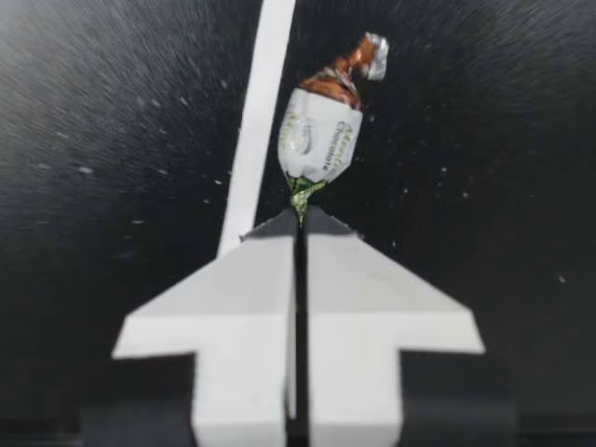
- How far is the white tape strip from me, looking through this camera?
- It's about 0.184 metres away.
